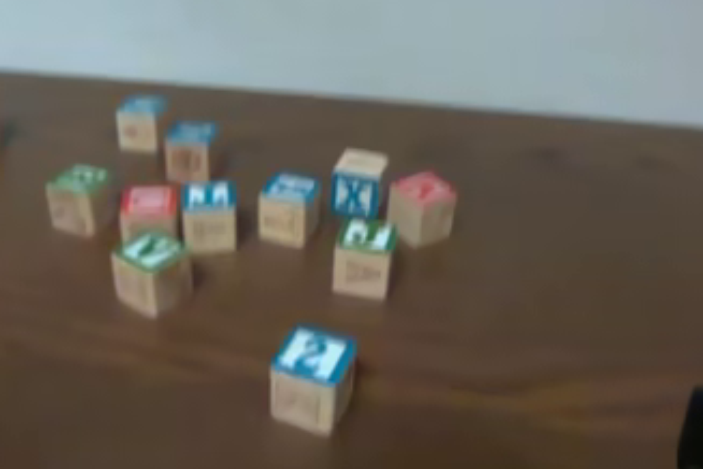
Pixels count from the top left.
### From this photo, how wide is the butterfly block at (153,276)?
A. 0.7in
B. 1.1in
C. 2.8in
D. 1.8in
D.

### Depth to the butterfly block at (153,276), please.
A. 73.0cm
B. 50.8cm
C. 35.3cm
C.

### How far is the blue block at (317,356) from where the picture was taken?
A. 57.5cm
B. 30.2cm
B.

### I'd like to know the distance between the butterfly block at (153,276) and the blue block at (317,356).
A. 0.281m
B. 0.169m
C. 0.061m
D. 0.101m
D.

